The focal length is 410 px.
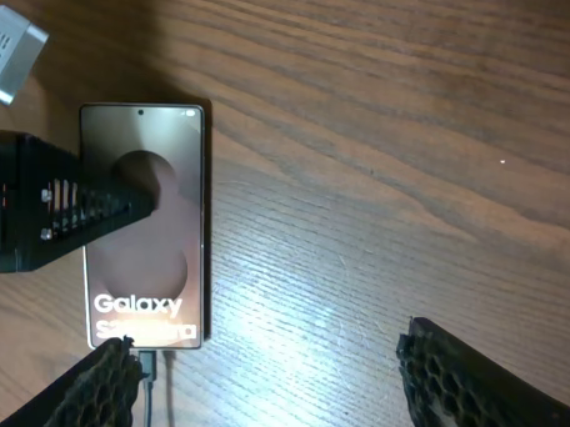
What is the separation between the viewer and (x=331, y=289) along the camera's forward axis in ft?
0.809

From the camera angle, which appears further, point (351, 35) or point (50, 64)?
point (50, 64)

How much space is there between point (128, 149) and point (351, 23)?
0.150 metres

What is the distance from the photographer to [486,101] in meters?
0.209

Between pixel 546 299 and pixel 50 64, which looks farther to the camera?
pixel 50 64

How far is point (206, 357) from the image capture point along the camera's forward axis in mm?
280

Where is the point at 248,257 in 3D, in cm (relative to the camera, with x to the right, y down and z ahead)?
(-2.4, 2.8, 25.8)

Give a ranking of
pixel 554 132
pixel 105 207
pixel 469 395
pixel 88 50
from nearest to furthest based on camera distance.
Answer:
pixel 469 395 < pixel 554 132 < pixel 105 207 < pixel 88 50

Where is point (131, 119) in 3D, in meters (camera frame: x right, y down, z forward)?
(-0.095, -0.058, 0.244)

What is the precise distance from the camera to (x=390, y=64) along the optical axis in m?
0.218

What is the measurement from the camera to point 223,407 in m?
0.282

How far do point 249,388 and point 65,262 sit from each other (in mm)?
169

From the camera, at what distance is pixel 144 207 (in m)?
0.247

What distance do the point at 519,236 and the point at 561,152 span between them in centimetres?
4.5

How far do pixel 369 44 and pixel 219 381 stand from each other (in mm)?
234

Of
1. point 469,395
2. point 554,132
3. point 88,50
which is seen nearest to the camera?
point 469,395

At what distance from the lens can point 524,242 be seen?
215mm

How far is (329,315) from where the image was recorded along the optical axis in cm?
24.9

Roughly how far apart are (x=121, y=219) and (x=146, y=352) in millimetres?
103

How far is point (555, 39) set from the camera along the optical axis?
0.197m

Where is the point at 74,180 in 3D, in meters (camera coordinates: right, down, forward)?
(-0.117, -0.018, 0.216)

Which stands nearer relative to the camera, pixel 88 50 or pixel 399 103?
pixel 399 103

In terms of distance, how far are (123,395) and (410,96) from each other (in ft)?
0.634
